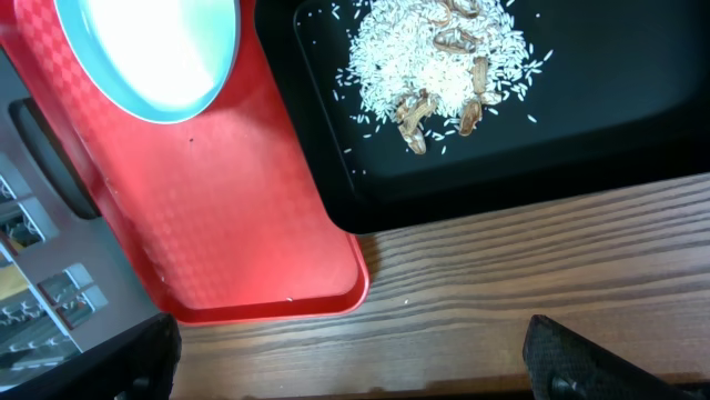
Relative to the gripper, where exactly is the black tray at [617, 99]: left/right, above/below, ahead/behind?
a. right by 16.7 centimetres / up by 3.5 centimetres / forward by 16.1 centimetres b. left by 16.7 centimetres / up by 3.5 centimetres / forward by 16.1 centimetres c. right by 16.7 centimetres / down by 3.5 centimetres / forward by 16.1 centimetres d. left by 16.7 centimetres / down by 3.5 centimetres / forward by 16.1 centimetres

a.

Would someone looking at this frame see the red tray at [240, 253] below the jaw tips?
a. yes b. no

b.

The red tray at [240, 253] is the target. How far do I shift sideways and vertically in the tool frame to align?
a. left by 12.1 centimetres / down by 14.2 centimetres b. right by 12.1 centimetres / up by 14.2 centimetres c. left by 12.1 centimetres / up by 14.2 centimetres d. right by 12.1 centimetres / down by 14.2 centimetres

a.

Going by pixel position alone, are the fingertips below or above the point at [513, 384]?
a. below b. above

b.

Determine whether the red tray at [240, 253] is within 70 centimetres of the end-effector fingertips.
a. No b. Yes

b.

